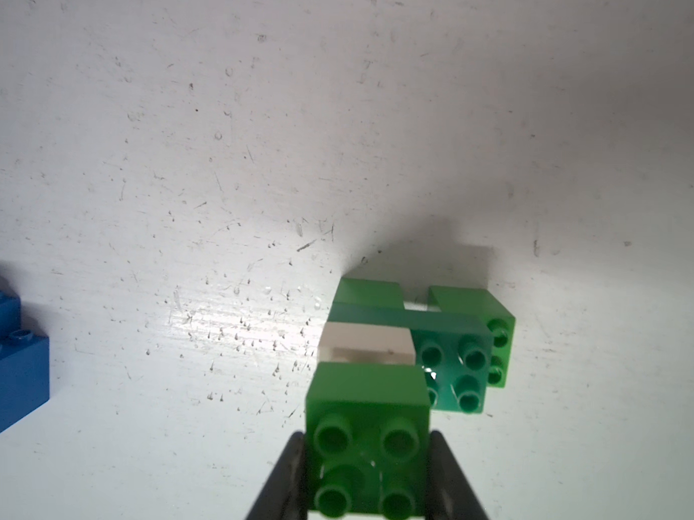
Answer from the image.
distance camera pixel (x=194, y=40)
16.3 cm
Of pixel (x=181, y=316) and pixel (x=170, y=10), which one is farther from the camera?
pixel (x=181, y=316)
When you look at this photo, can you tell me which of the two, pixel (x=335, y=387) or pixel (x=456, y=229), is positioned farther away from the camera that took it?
pixel (x=456, y=229)
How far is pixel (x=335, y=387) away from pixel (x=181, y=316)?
13.6 cm
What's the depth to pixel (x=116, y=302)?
19.3 cm
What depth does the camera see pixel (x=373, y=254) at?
17.8 cm
